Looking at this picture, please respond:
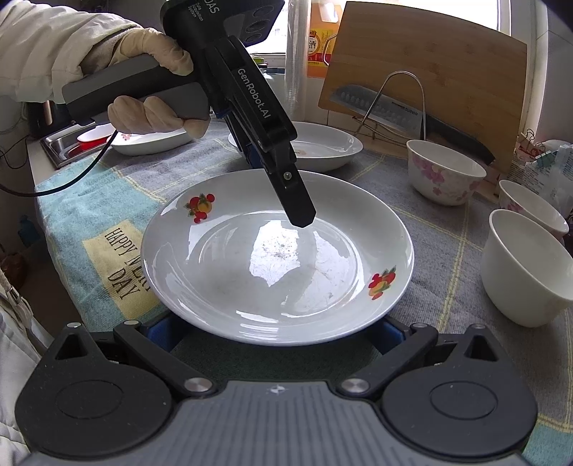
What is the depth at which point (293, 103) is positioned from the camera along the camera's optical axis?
0.506 meters

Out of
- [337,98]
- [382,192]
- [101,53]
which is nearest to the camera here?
[101,53]

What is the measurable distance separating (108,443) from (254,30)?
26.1 centimetres

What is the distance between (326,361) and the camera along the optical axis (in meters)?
0.133

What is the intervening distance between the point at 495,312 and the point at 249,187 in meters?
0.225

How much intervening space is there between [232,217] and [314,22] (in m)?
0.535

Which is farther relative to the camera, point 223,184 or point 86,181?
point 86,181

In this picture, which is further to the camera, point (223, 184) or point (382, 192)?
point (382, 192)

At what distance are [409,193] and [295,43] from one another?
38.8 cm

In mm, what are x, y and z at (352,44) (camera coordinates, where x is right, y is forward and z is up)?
(138, 373, 372)

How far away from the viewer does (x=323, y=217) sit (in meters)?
0.203

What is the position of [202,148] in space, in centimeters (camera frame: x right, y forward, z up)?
(-11.2, 37.1, 14.7)

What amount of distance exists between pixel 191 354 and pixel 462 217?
1.016ft

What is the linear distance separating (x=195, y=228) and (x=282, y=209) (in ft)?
0.230

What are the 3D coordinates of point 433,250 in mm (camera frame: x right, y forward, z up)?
(140, 210, -4)

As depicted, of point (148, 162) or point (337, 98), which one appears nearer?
point (148, 162)

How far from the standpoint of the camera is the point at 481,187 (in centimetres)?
34.5

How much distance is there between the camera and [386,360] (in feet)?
0.214

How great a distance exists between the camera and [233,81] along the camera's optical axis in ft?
0.400

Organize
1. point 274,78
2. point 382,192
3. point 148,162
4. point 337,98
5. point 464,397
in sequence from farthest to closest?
point 274,78 > point 337,98 > point 148,162 > point 382,192 > point 464,397

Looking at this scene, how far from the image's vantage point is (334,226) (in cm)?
19.8

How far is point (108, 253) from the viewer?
19.2cm

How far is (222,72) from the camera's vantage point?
0.413 feet
